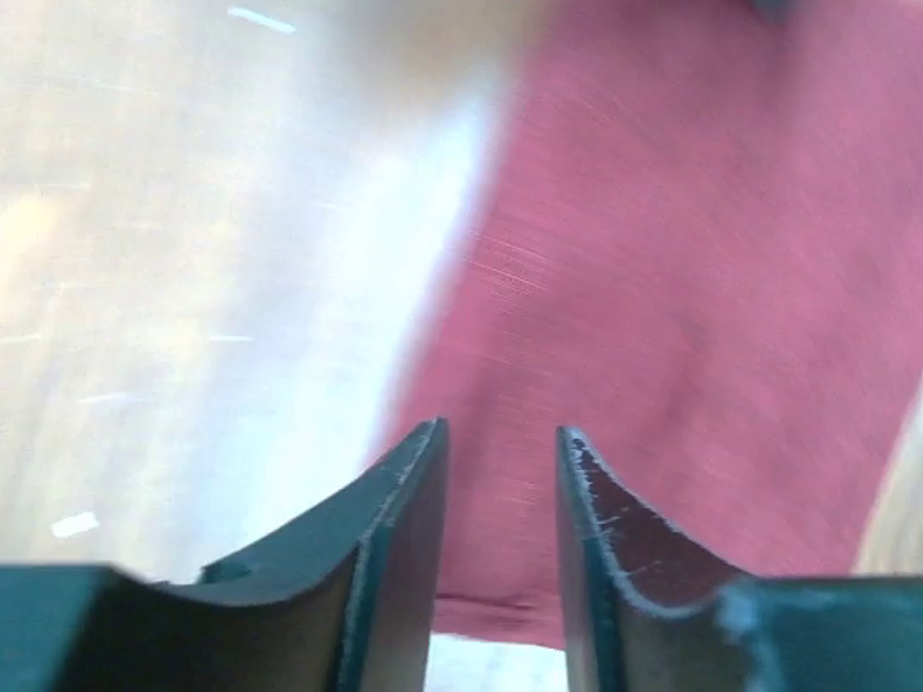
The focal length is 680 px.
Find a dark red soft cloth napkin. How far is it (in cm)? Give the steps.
Pixel: (739, 200)
Endpoints: (479, 234), (907, 401)
Span in the image = √((907 - 479)² + (401 - 234)²) = 459 px
Real span ≈ 16.0 cm
Depth = focal length × real span / span in the image = 680 × 16.0 / 459 = 23.7 cm
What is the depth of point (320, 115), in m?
0.23
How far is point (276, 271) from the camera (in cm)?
23.3
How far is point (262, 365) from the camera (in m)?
0.23
